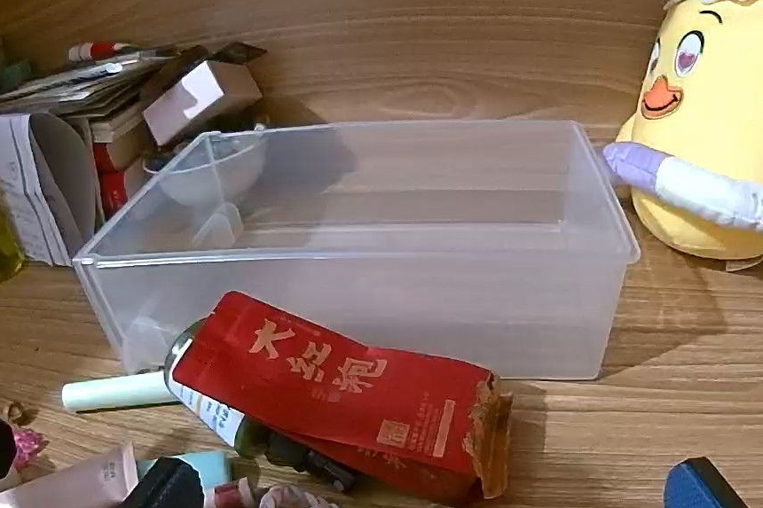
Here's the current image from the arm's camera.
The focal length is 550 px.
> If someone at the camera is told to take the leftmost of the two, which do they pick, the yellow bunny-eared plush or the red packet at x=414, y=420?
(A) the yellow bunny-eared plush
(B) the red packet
B
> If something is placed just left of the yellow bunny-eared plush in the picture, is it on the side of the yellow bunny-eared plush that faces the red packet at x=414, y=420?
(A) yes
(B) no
A
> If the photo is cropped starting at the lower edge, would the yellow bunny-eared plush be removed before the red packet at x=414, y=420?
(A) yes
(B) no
B
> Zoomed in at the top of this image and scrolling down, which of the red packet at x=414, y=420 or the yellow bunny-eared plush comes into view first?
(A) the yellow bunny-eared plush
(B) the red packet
A
